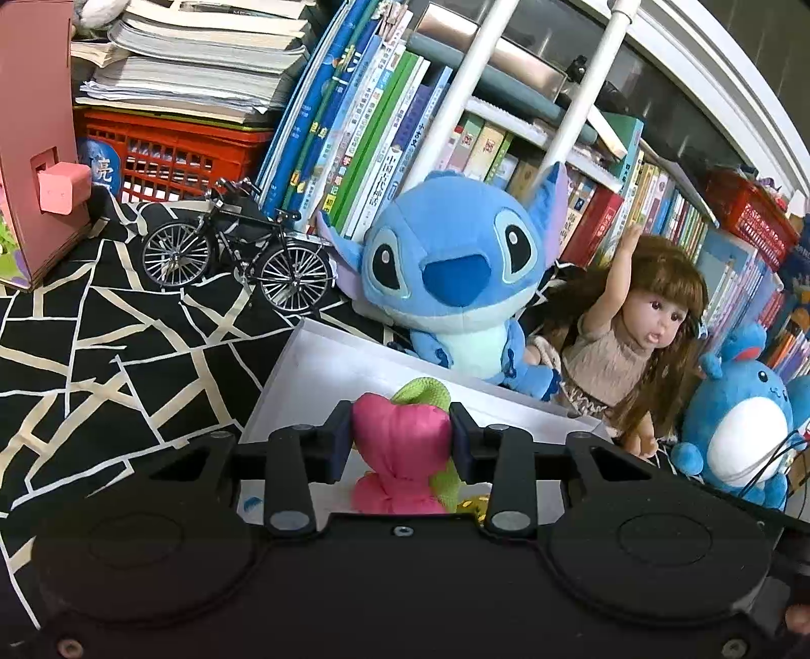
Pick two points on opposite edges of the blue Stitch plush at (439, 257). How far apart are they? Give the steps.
True size: about 15.2 cm
Edges: (435, 363), (444, 172)
Size in the image = sqrt((444 - 435)^2 + (363 - 172)^2) = 191 px
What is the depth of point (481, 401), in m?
0.301
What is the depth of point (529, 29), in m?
0.475
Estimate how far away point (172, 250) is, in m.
0.270
